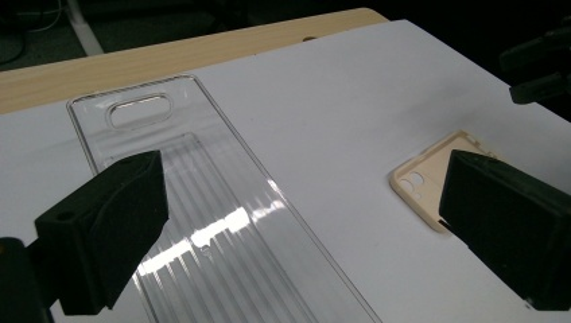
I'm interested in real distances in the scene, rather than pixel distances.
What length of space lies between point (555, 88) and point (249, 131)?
31.1 centimetres

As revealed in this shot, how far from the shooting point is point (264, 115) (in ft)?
1.154

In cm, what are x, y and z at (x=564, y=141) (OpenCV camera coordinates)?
(43.6, -3.1, 45.2)

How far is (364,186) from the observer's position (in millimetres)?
314

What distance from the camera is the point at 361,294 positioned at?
0.242 m

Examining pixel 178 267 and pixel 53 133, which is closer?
pixel 178 267

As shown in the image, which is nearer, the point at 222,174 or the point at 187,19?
the point at 222,174

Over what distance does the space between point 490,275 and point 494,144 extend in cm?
21.1

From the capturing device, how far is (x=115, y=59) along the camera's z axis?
0.386m

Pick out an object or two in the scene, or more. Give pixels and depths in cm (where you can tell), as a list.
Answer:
- long clear plastic tray [202,202]
- beige phone case [422,178]: 33.9 cm

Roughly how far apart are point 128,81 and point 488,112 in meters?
0.527

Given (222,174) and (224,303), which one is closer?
(224,303)

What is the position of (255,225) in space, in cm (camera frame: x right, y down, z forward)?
(-2.7, 5.7, 26.0)

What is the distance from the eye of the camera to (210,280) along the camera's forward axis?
224 millimetres

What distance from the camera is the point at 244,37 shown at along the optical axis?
48.8 centimetres

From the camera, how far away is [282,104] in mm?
370

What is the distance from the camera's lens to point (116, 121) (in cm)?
30.0

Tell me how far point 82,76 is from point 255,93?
0.212 meters
